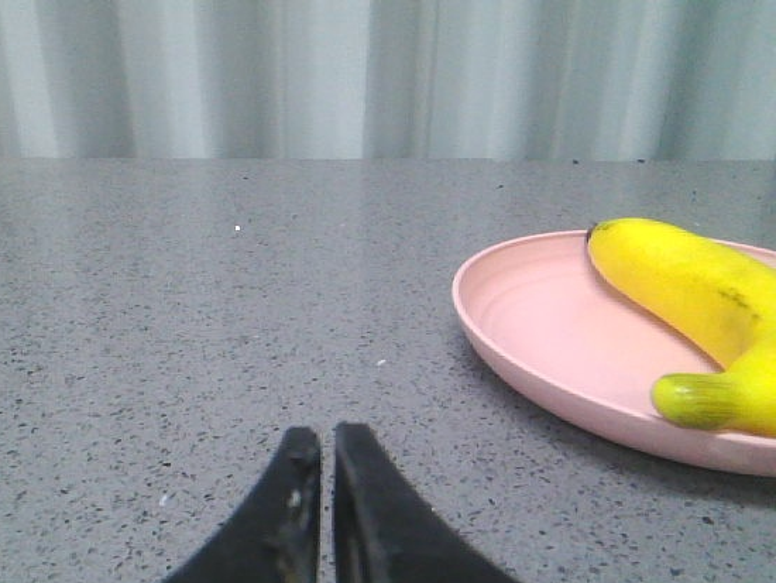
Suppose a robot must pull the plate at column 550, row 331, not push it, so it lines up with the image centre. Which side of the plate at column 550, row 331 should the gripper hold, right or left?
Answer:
Left.
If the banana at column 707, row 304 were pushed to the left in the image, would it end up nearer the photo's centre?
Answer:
Yes.
